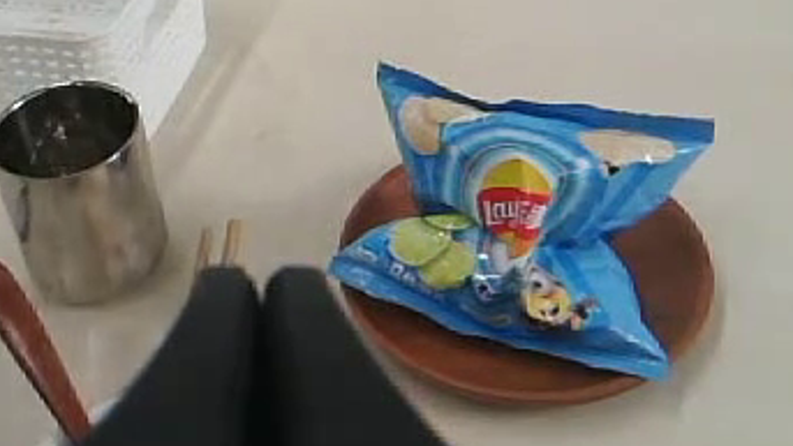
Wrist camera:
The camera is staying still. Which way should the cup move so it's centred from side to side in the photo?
right

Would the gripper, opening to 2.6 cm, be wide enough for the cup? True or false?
false

